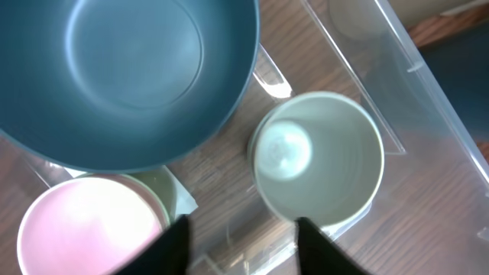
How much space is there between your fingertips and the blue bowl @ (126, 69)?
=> around 165 millimeters
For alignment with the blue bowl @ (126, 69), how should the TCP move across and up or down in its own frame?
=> left: 95 millimeters, up: 35 millimeters
